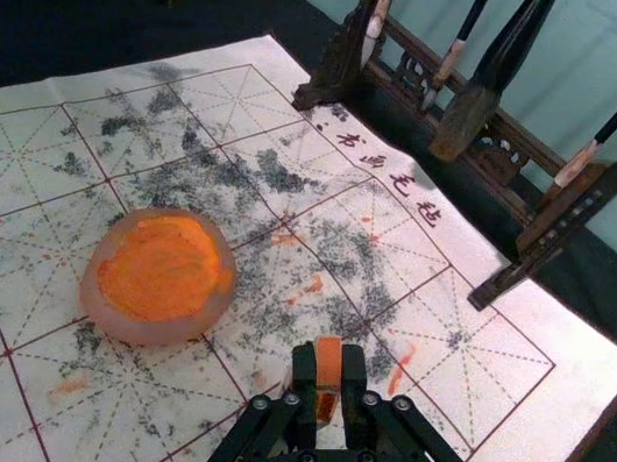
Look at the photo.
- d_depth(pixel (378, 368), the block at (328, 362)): 5.9 inches
